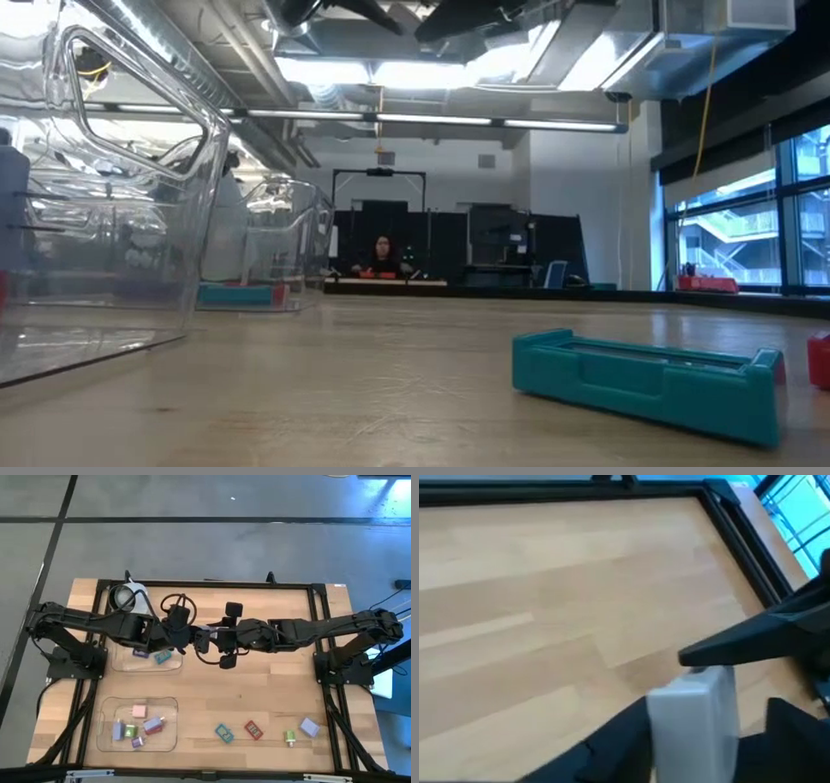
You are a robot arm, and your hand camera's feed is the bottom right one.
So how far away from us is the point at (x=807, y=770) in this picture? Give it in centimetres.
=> 7.3 centimetres
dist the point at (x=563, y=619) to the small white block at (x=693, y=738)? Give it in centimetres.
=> 36.3 centimetres
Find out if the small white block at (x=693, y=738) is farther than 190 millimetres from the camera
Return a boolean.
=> False
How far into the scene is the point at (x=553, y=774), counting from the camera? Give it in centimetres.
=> 6.2 centimetres
